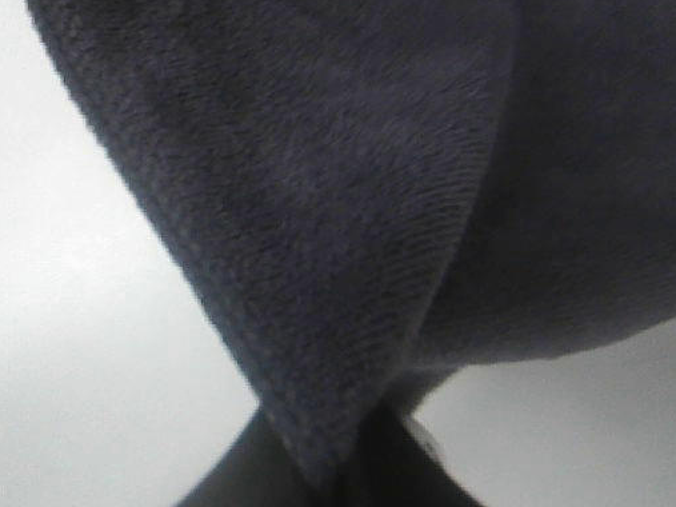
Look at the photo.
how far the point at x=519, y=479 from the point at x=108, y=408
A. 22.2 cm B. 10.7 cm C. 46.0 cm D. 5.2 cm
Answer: B
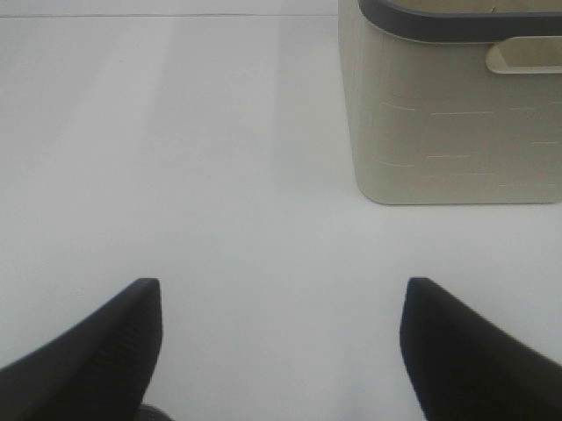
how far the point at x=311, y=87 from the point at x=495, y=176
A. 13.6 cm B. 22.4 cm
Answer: B
